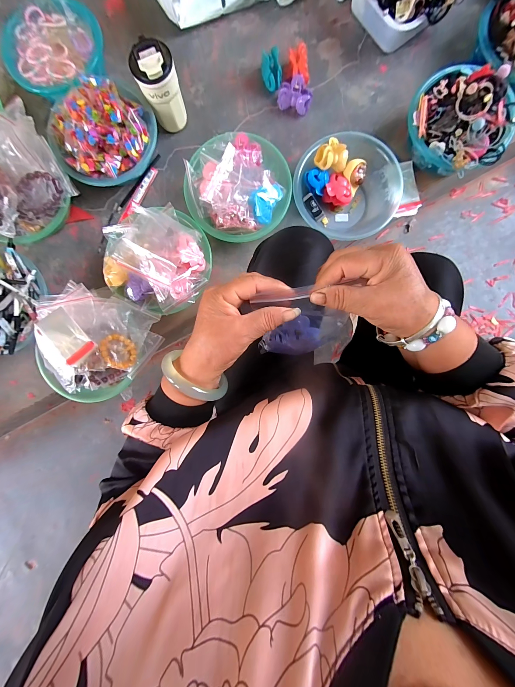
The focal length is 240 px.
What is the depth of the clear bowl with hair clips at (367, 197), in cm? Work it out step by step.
Opposite edges: (292, 186), (403, 186)
Actual span ≈ 26.3 cm
Apparent span = 403 − 292 = 111 px
Distance = focal length × actual span ÷ apparent span = 240 × 26.3 ÷ 111 = 56.9 cm
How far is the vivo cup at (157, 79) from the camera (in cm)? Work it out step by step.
Opposite edges: (140, 37), (180, 131)
Actual span ≈ 22.9 cm
Apparent span = √((180 − 140)² + (131 − 37)²) = 102 px
Distance = focal length × actual span ÷ apparent span = 240 × 22.9 ÷ 102 = 53.9 cm
